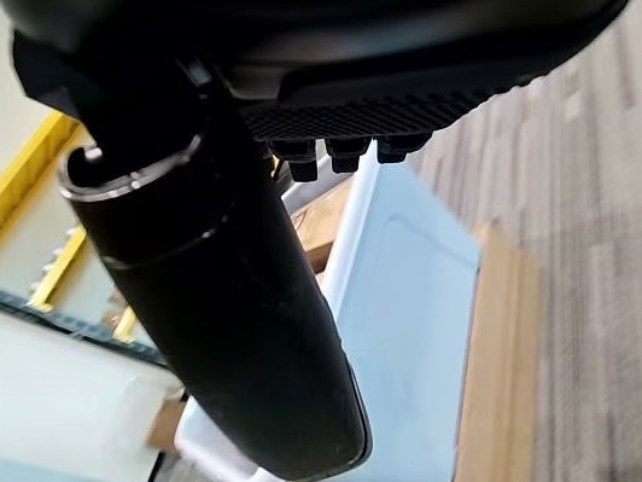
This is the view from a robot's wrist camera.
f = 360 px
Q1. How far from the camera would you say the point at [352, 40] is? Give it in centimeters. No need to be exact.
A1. About 5 cm

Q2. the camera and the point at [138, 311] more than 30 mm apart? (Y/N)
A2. Y

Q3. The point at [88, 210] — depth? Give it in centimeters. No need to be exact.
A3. About 4 cm

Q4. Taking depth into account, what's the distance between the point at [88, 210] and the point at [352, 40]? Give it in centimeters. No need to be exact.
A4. About 4 cm

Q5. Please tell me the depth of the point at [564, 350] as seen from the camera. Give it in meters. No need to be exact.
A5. About 0.65 m

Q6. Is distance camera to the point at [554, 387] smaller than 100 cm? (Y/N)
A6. Y

